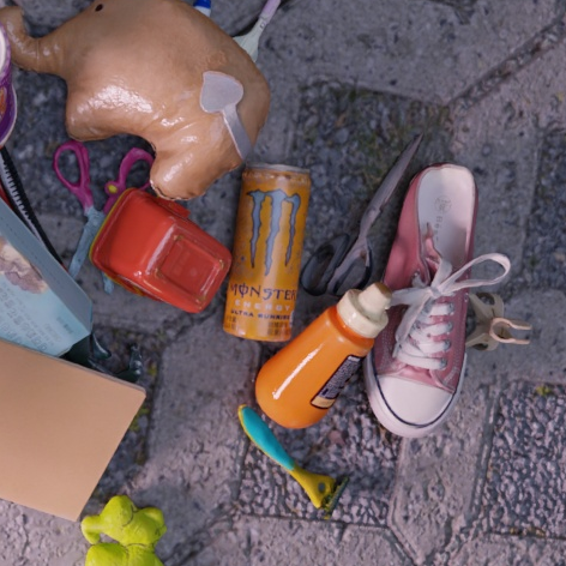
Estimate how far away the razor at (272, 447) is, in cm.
95.5
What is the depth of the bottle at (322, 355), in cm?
90.6
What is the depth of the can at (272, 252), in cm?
91.9
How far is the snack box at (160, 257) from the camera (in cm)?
87.7
